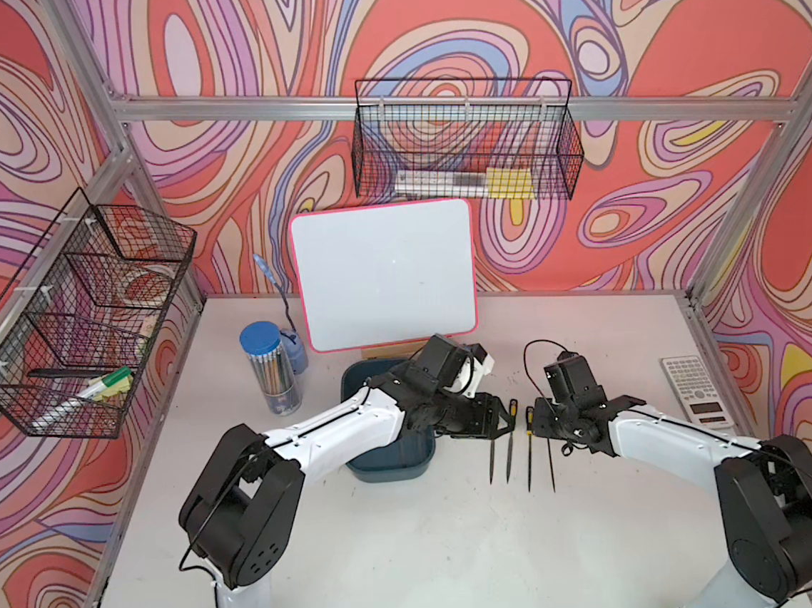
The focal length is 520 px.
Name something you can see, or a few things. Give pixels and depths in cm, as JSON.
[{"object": "yellow item in basket", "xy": [497, 179], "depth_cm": 92.3}, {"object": "white calculator", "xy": [688, 376], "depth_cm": 106.4}]
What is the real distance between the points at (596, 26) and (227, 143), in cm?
67.2
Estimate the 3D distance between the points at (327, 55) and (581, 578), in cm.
95.0
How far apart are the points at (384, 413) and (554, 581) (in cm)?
44.8
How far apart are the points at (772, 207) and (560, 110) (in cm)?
46.9
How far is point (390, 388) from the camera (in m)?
0.664
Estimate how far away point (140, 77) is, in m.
0.883
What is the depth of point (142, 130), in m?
0.948
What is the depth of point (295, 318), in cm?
103.1
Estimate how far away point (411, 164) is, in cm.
101.7
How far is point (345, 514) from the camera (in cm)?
91.3
